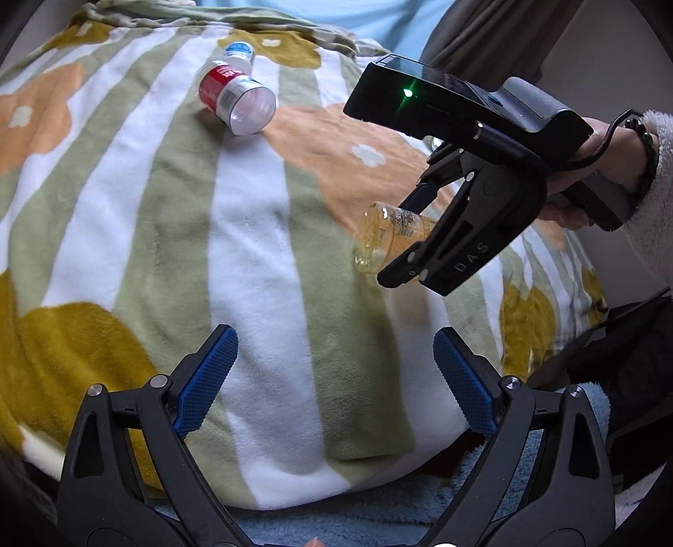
**Please report the distance between the lens and the spot at 161,128.**
20.5 centimeters

**What's the z-distance of the spot at 259,274 from the camera?**
18.2 centimeters

**how far is it the spot at 259,274 to the spot at 181,274**
5.7 centimeters

**I want to know how far the spot at 549,266 is from the camera.**
40.4 centimeters

**Check whether the spot at 412,157 lies at a greater depth than the spot at 308,61. Reply YES or NO.**
NO

